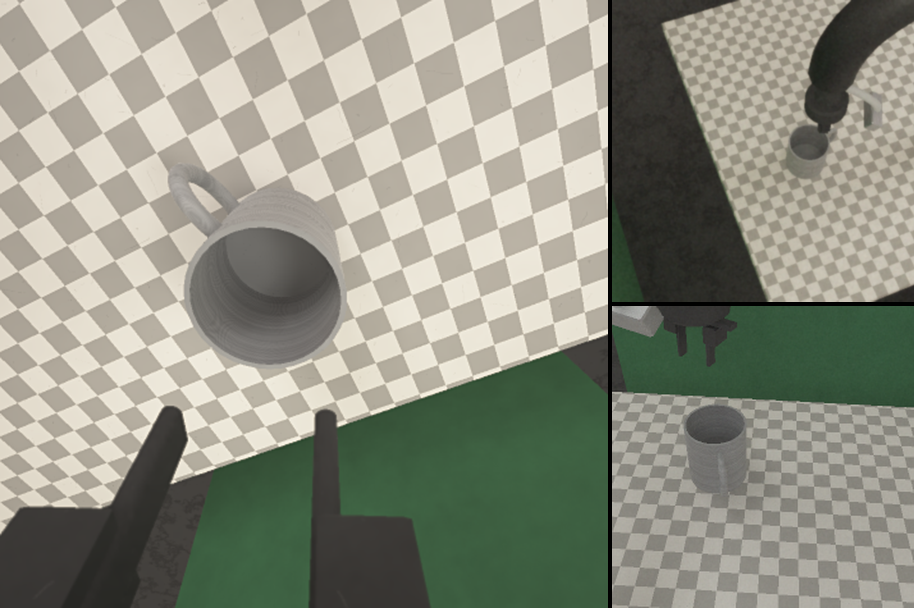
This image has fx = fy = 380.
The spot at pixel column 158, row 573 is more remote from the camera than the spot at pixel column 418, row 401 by 1168 mm.
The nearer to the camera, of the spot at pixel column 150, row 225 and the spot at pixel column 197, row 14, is the spot at pixel column 197, row 14.
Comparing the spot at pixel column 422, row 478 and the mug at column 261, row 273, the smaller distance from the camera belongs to the mug at column 261, row 273.
